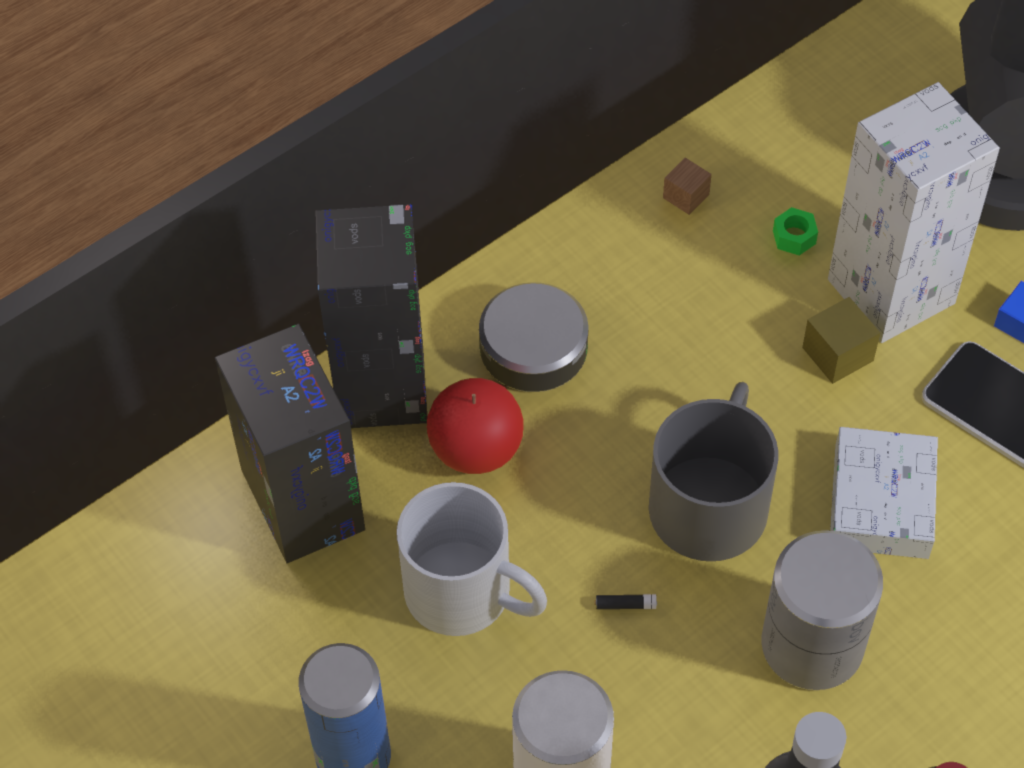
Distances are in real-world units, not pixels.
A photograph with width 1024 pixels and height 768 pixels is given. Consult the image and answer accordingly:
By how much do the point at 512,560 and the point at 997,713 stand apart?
0.365 meters

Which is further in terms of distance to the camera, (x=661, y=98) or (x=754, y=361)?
(x=661, y=98)

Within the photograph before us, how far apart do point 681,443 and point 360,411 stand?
245 mm

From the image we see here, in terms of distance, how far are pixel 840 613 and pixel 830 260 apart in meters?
0.387

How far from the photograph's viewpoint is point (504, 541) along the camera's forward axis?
1508 millimetres

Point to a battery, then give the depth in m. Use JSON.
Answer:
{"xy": [626, 601], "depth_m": 1.569}

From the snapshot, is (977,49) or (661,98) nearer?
(977,49)

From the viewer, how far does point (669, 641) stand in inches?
61.53

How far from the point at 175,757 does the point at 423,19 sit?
1.385m

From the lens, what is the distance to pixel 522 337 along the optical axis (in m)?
1.663

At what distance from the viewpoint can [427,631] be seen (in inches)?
61.79

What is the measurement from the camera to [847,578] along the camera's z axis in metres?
1.465

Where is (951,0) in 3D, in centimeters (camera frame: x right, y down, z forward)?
(38.4, -33.5, 188.9)

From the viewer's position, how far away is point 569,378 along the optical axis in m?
1.675

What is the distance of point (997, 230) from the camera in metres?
1.756

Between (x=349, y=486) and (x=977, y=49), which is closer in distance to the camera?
(x=349, y=486)

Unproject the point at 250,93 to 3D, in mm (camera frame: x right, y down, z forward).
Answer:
(-319, -355, 2636)

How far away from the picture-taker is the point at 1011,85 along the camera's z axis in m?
1.639
